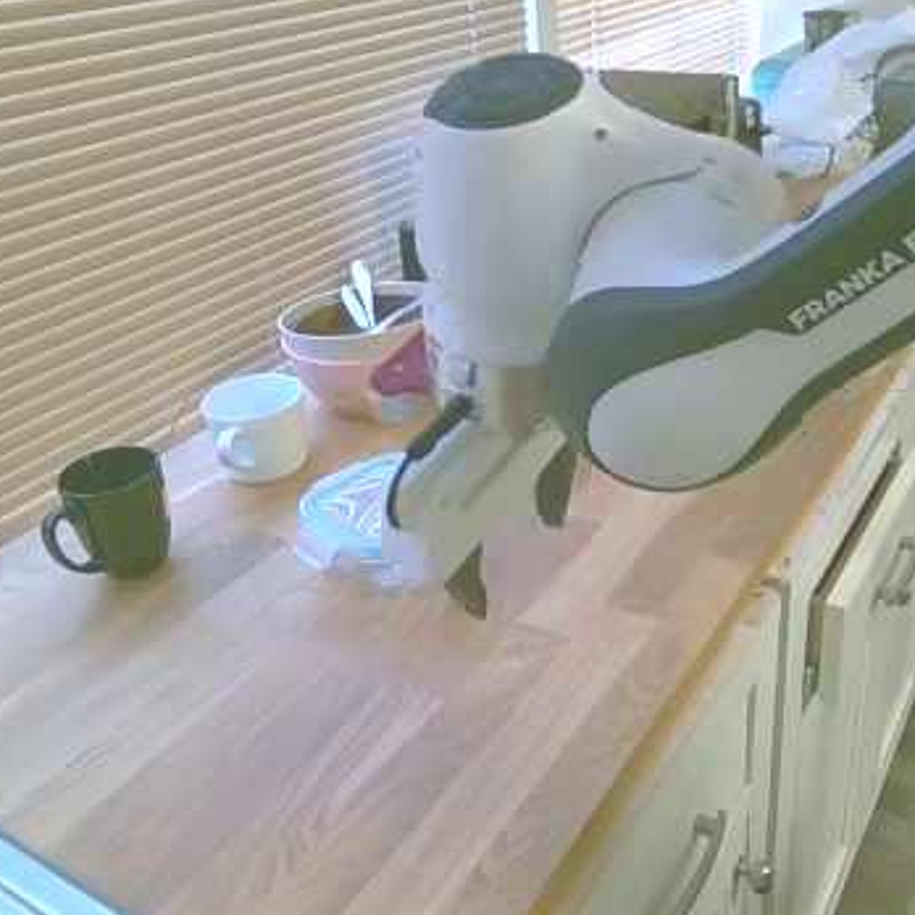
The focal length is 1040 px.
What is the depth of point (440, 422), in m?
0.53
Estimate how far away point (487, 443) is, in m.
0.54
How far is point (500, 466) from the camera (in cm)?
57.4
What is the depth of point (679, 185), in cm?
45.6
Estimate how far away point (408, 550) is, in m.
0.55
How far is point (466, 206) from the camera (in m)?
0.46
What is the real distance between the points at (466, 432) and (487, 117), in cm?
17.5
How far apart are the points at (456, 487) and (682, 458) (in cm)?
15.8
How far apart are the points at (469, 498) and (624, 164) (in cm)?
20.1
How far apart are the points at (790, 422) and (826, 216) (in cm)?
8.4
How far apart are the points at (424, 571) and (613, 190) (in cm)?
22.6
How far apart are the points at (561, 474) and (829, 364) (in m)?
0.31
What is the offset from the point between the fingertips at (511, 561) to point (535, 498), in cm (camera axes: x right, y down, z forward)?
1.6, -4.1, 1.5
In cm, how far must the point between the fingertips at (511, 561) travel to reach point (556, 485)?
6.0
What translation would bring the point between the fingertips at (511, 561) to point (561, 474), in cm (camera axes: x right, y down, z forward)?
3.3, -5.9, -1.7
